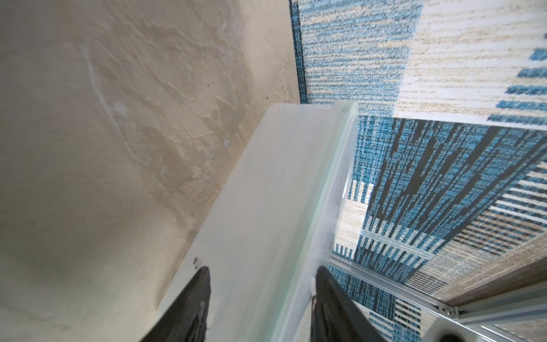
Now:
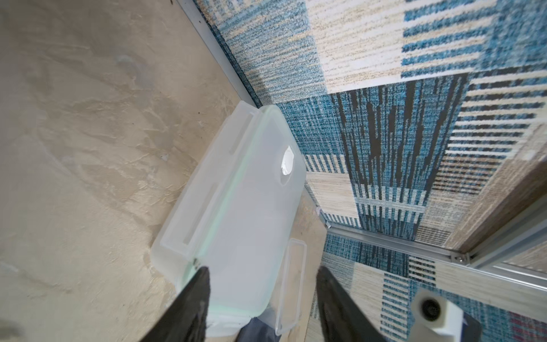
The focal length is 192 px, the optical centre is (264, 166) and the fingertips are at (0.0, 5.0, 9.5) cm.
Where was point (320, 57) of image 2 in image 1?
[405, 74]
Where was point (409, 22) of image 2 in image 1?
[533, 61]
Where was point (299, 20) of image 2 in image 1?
[404, 26]
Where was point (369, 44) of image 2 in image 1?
[472, 74]
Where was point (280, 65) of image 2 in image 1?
[352, 71]
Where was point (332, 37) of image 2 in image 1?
[432, 56]
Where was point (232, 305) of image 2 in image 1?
out of view
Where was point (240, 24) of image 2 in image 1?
[328, 11]
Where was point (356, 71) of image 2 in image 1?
[438, 100]
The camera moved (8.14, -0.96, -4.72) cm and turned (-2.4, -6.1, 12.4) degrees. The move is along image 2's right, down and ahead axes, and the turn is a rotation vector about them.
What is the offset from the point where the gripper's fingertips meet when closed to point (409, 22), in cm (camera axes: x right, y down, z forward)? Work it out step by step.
Match in image 1: (533, 61)
Lens distortion: small
With the camera's turn undone = (533, 61) rotated by (2.4, 6.1, -12.4) degrees = (577, -40)
Disparity in x = 577 - 409 = 168 px
Pixels from centre = 577 - 264 = 313 px
Depth = (focal length × move right - pixels from centre × move ahead) / disparity = (192 × 8.14 - 313 × (-4.72)) / 168 = (1562.88 - (-1477.36)) / 168 = 3040.24 / 168 = 18.1 cm
Right of the camera ≈ 13.7 cm
Down from the camera ≈ -12.8 cm
From the fingertips = (right, down, depth) - fingertips = (13.7, -12.8, 18.1) - (0.0, 5.0, 9.5) = (13.7, -17.8, 8.6) cm
Between the fingers? no
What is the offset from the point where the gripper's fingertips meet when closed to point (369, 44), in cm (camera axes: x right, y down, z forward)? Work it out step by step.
Match in image 1: (472, 74)
Lens distortion: small
With the camera's turn undone = (472, 74) rotated by (2.4, 6.1, -12.4) degrees = (498, -1)
Disparity in x = 498 - 369 = 129 px
Pixels from centre = 498 - 264 = 234 px
Depth = (focal length × move right - pixels from centre × move ahead) / disparity = (192 × 8.14 - 234 × (-4.72)) / 129 = (1562.88 - (-1104.48)) / 129 = 2667.36 / 129 = 20.7 cm
Right of the camera ≈ 11.4 cm
Down from the camera ≈ -12.4 cm
From the fingertips = (right, down, depth) - fingertips = (11.4, -12.4, 20.7) - (0.0, 5.0, 9.5) = (11.4, -17.4, 11.2) cm
Between the fingers? no
